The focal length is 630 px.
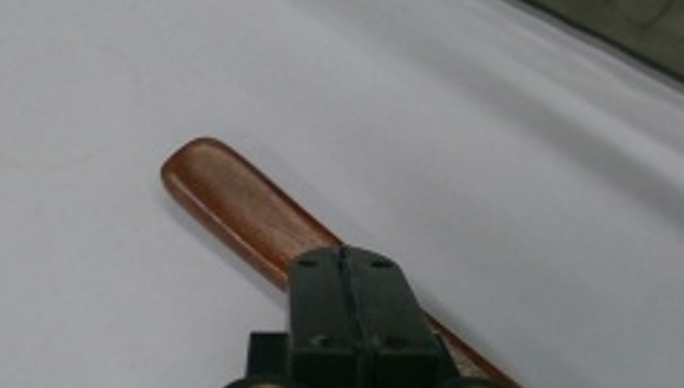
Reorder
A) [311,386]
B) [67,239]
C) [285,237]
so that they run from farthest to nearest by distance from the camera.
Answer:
1. [67,239]
2. [285,237]
3. [311,386]

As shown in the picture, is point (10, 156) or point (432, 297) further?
point (10, 156)

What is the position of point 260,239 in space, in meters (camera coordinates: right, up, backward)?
(-0.014, -0.008, -0.107)

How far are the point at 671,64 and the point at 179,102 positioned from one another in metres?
0.11

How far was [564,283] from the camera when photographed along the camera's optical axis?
118mm

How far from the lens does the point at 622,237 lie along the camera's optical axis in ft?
0.40

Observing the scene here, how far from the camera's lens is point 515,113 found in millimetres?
140

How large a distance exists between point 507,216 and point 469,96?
0.03 metres

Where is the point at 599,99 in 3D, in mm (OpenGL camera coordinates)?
(54, 20, -141)

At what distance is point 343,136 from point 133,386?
0.222 feet

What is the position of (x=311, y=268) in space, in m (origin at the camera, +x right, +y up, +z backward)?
(-0.005, -0.011, -0.090)

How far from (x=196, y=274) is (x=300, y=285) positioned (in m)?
0.04

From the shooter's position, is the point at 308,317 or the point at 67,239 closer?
the point at 308,317

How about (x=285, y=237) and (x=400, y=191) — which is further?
(x=400, y=191)

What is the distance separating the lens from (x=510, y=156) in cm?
13.4

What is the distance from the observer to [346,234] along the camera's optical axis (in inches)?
4.86

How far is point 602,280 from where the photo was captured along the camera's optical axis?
118 millimetres

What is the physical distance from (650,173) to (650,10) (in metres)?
0.03

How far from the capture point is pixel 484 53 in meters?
0.15

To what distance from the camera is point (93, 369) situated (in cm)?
11.1

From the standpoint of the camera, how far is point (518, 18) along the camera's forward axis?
0.16 m

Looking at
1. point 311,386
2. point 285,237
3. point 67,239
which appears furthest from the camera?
point 67,239
